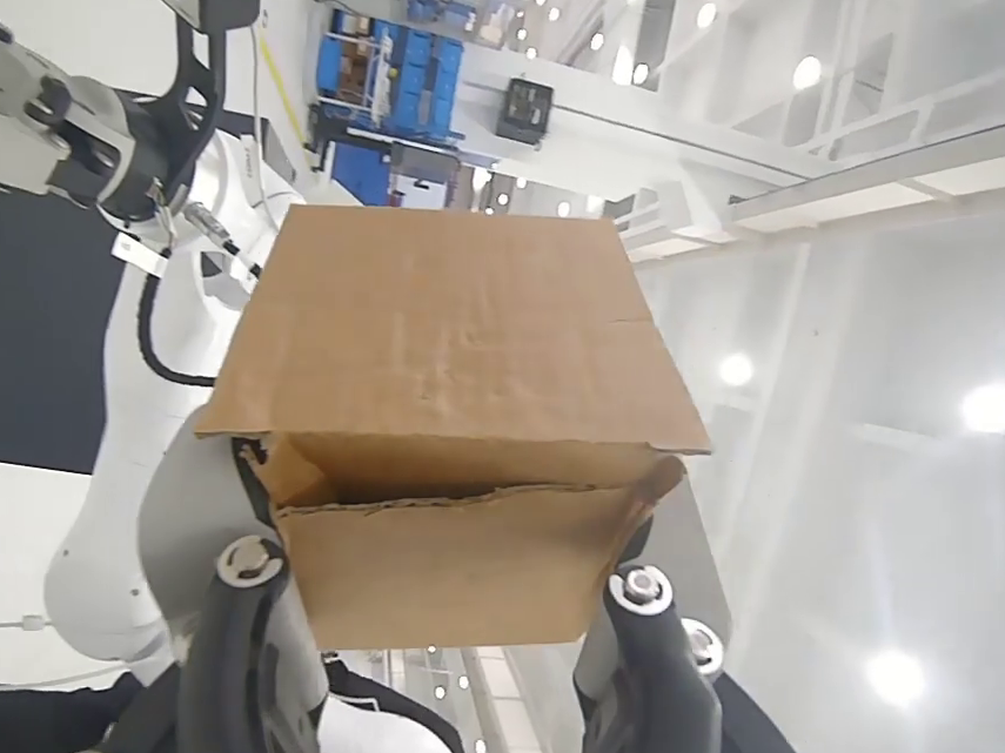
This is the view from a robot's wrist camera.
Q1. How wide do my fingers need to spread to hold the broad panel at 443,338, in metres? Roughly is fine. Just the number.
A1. 0.09

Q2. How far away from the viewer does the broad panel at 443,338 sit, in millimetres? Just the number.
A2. 108

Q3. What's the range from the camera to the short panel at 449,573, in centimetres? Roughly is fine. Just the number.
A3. 12

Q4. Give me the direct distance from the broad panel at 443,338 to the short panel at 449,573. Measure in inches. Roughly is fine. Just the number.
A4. 2

